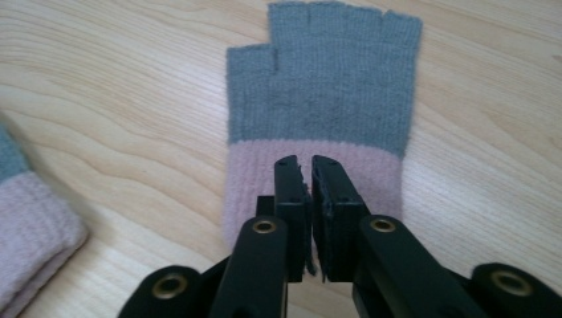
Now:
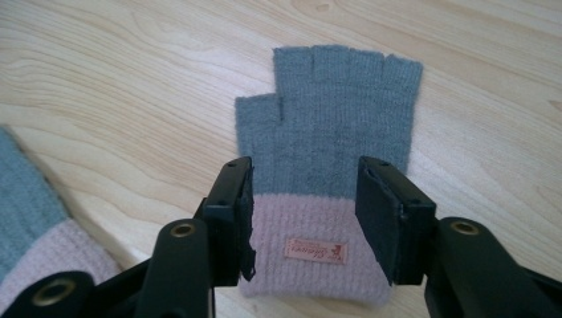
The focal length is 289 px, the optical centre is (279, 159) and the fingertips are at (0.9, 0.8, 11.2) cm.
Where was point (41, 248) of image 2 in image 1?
out of view
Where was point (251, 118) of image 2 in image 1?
[243, 67]
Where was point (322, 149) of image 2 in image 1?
[320, 94]
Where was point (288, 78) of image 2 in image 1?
[283, 31]
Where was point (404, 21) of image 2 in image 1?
out of view
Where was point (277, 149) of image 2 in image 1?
[271, 97]
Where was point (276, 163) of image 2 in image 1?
[270, 111]
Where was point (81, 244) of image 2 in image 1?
[41, 196]
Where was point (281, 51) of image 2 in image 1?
[276, 5]
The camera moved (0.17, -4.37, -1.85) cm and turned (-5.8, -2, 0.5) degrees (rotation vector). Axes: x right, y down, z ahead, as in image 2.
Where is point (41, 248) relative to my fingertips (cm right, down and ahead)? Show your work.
Same point in image 1: out of view, so can't triangulate
Depth by eye ≈ 16.4 cm
Right of the camera ≈ -13.7 cm
Down from the camera ≈ 5.1 cm
From the fingertips = (right, down, depth) − fingertips = (-13.7, 5.1, 16.4) − (0.9, 0.8, 11.2) = (-14.6, 4.3, 5.2) cm
Between the fingers? no
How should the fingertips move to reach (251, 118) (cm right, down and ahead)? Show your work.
Same point in image 1: (243, 67)
Lens distortion: small
With the camera's turn undone = (243, 67) rotated by (5.8, 2, -0.5) degrees = (251, 34)
Parallax in y = 34 − 118 = -84 px
Pixels from centre = 34 − 159 = -125 px
Depth = (focal length × move down − pixels from centre × move ahead) / parallax = (289 × (-4.37) − (-125) × (-1.85)) / (-84) = (-1262.93 − 231.25) / (-84) = -1494.18 / (-84) = 17.8 cm
Right of the camera = (x − centre x) × depth / focal length = (251 − 279) × 17.8 / 289 = -1.7 cm
Down from the camera = (y − centre y) × depth / focal length = (118 − 159) × 17.8 / 289 = -2.5 cm
From the fingertips = (right, down, depth) − fingertips = (-1.7, -2.5, 17.8) − (0.9, 0.8, 11.2) = (-2.6, -3.3, 6.6) cm
Between the fingers? no
